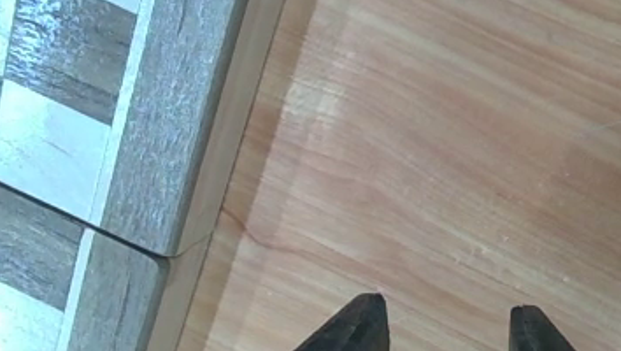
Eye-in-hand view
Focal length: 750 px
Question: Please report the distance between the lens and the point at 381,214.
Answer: Approx. 8.5 inches.

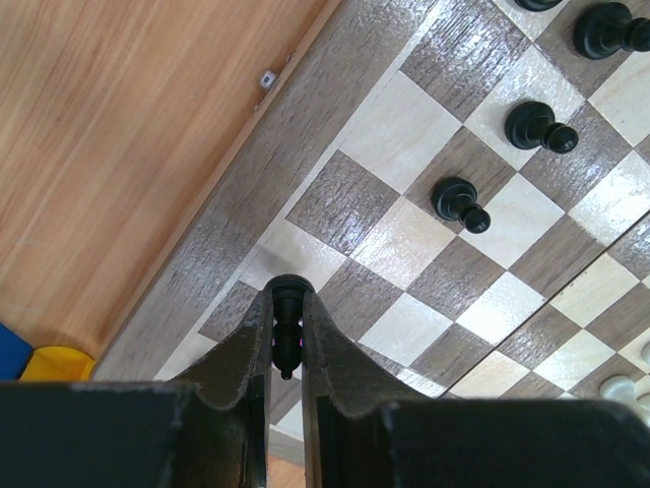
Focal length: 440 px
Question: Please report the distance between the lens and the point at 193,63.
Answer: Approx. 5.9 inches.

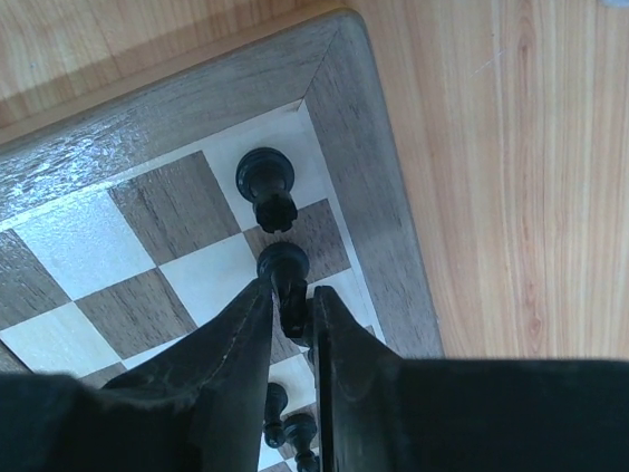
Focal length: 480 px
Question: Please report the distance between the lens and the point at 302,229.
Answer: Approx. 6.3 inches.

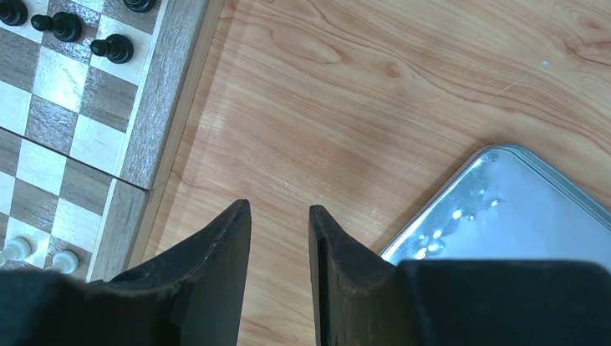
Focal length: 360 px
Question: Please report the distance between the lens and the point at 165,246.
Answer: Approx. 10.1 inches.

